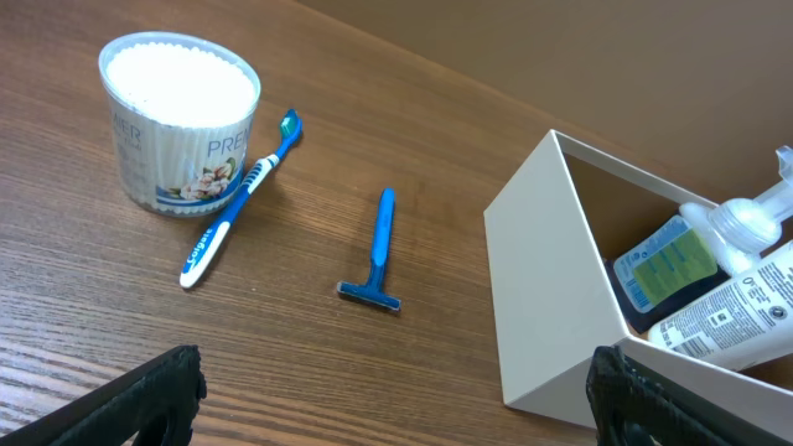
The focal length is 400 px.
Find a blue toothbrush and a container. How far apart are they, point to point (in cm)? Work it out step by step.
Blue toothbrush: at (207, 245), depth ~ 24.1 cm
Container: at (180, 160), depth ~ 22.1 cm
Difference across the image ~ 4.9 cm
Depth difference = 24.1 - 22.1 = 2.0 cm
Distance = sqrt(difference across the image**2 + depth difference**2) = sqrt(4.9**2 + 2.0**2) = 5.3 cm
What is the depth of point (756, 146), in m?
0.65
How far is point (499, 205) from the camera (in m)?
0.36
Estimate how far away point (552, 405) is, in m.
0.25
